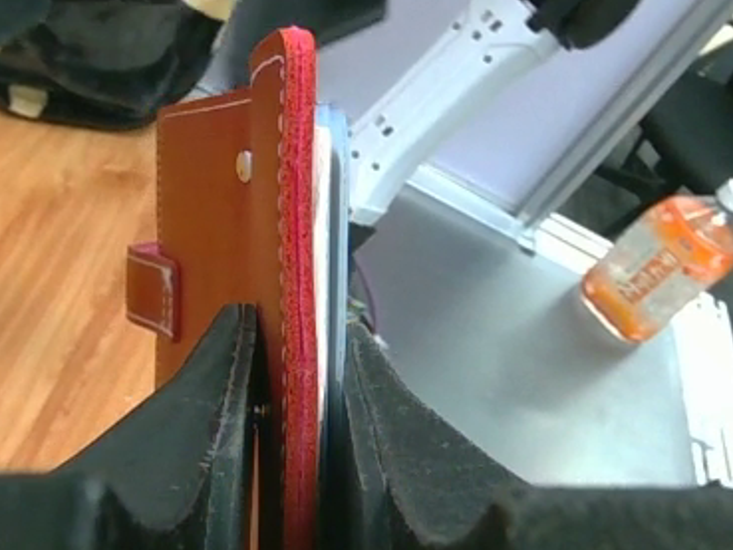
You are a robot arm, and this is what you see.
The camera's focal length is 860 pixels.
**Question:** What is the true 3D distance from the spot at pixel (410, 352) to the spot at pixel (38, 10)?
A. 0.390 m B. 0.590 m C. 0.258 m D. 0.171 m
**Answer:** B

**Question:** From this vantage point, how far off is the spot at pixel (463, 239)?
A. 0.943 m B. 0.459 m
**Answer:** A

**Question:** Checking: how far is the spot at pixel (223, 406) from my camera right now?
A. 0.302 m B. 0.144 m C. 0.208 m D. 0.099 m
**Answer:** D

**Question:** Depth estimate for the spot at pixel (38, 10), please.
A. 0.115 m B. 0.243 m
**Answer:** B

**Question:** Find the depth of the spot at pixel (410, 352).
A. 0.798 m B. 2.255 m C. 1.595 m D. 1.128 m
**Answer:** A

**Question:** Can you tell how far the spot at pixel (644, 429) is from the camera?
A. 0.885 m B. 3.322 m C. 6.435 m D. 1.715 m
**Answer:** A

